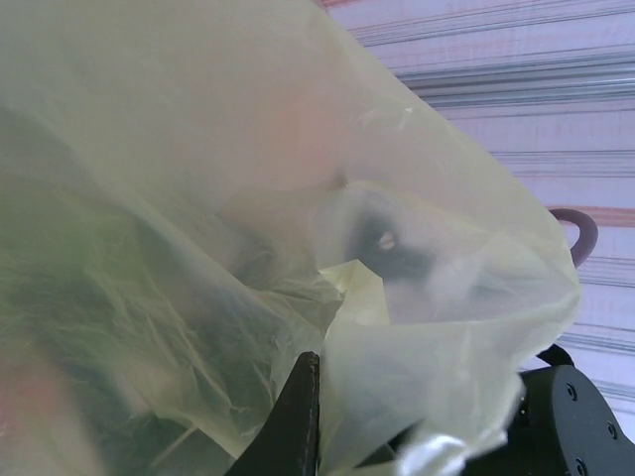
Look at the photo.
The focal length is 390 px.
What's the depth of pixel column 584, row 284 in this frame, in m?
0.687 meters.
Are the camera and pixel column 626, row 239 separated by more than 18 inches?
Yes.
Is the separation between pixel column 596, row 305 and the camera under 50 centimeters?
No.
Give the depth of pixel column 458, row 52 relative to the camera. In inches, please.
27.1 inches.
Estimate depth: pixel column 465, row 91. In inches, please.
30.6 inches.
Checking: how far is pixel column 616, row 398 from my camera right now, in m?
0.659 meters.
